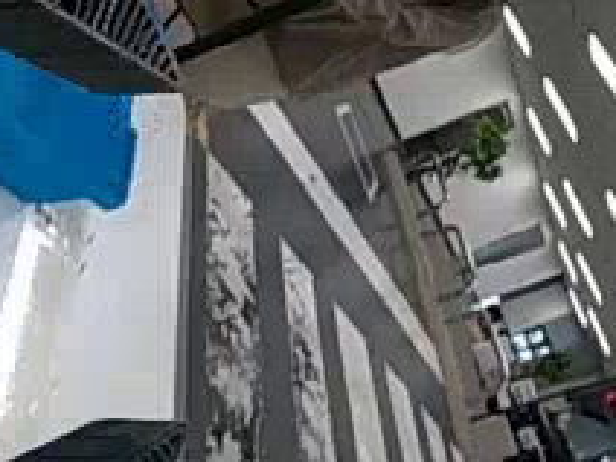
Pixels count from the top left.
Prompt: Let me check the distance from point <504, 422> to point <219, 213>. [meters]
Response: around 5.08 meters

Prompt: Let me check the distance from point <106, 344> to point <329, 219>. [meters]
Response: around 4.20 meters

Prompt: Let me check the distance from point <480, 422> to point <248, 161>. [meters]
Response: around 4.59 meters

